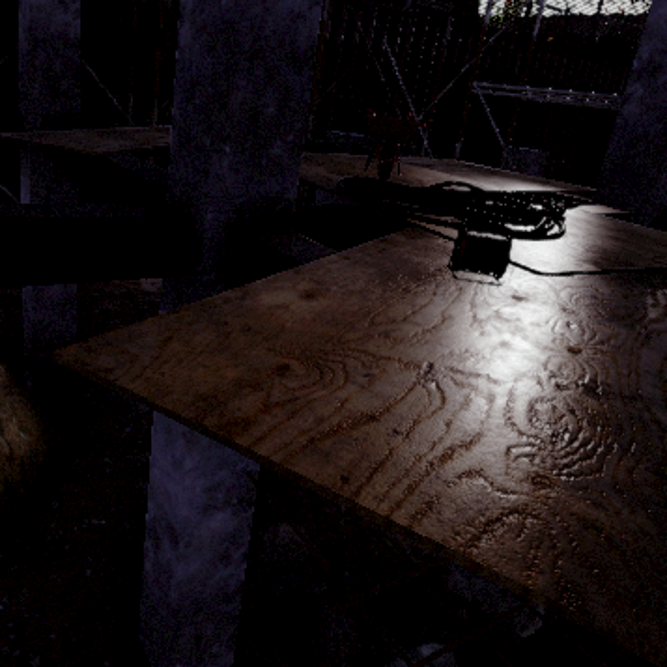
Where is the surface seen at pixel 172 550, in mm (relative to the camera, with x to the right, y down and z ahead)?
(-1184, 1576, 4374)

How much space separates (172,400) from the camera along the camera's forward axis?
1488 millimetres

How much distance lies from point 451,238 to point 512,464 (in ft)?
7.46

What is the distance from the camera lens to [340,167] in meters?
6.06

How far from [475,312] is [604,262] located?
1.42 m

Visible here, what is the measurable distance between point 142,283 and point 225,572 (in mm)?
8666

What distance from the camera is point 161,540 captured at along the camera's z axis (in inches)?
179

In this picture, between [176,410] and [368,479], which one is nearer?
[368,479]

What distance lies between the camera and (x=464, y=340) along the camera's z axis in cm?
221

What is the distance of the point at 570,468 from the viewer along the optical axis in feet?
5.03

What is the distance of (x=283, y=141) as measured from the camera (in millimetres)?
3479

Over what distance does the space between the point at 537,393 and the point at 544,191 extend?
5.96m

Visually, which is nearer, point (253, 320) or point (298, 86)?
point (253, 320)

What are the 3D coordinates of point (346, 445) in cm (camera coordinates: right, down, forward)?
(3, 26, 144)

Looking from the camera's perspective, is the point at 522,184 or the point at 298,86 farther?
the point at 522,184

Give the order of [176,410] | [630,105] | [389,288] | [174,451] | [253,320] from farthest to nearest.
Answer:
[630,105]
[174,451]
[389,288]
[253,320]
[176,410]

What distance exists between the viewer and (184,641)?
4.71m

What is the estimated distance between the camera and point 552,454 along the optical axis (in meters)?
1.57

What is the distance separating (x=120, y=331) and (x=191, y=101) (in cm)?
209

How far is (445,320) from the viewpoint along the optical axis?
238cm

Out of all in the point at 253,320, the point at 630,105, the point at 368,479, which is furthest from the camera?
the point at 630,105

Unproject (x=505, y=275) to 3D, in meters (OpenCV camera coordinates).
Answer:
(0.87, -0.30, 3.18)

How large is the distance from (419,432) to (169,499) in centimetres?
326
